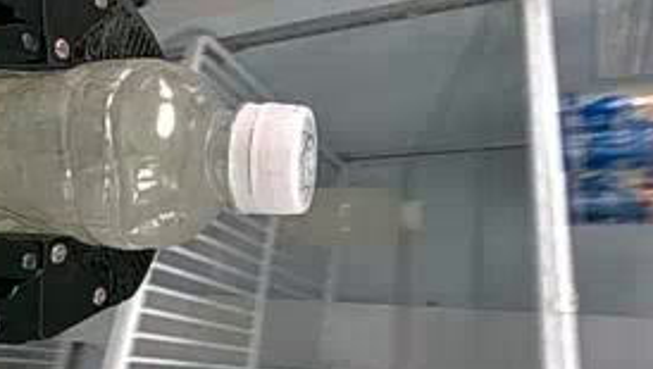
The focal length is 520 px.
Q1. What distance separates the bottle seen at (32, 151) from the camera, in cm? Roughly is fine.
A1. It's roughly 13 centimeters from the lens.

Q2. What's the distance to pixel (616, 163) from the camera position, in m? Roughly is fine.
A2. Close to 0.31 meters.

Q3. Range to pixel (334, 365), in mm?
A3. About 648 millimeters.

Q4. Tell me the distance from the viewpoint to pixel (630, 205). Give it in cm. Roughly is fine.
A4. 42 centimeters or so.

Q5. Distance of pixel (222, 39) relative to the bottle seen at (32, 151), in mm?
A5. They're about 369 millimeters apart.

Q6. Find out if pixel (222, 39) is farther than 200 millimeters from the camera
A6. yes

